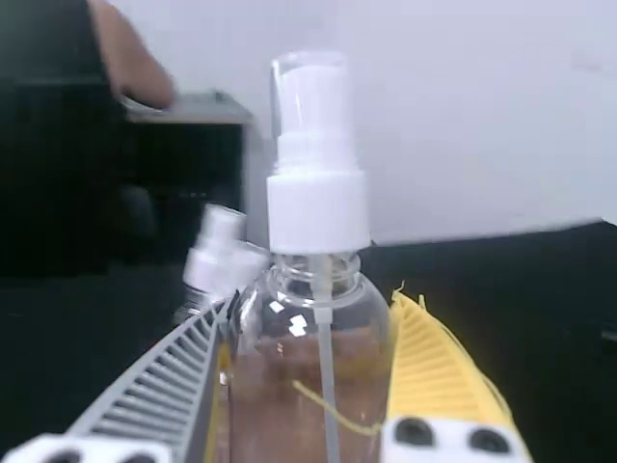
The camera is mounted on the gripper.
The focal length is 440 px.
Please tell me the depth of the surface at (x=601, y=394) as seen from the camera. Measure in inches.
13.5 in.
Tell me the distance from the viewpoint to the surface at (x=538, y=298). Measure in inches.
18.5 in.
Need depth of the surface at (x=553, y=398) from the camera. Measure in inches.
13.4 in.
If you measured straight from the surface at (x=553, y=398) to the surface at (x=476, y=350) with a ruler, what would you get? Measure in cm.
6.6 cm.
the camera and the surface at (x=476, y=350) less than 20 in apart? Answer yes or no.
Yes.
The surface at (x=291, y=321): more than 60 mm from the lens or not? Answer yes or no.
Yes.
